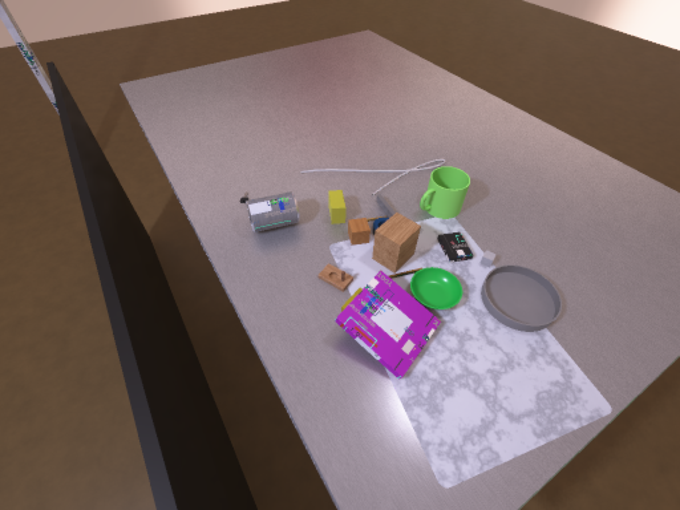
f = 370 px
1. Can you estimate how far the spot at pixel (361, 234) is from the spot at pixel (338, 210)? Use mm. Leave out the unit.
85
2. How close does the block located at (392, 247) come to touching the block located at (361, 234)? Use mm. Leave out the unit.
34
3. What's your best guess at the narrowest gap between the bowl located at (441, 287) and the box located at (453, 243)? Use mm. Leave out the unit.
47
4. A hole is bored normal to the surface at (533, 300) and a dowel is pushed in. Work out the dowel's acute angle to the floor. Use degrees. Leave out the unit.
90
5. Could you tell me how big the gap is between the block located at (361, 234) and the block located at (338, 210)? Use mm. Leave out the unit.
32
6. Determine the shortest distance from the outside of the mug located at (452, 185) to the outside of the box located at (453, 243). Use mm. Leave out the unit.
59
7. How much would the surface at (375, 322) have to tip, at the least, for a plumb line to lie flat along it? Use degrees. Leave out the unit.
73
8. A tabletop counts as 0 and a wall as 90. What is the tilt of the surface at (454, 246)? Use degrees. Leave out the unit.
1
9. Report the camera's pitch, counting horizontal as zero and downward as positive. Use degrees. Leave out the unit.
49
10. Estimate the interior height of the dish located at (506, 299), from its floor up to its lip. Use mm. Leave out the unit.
20
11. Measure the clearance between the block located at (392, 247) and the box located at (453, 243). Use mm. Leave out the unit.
67
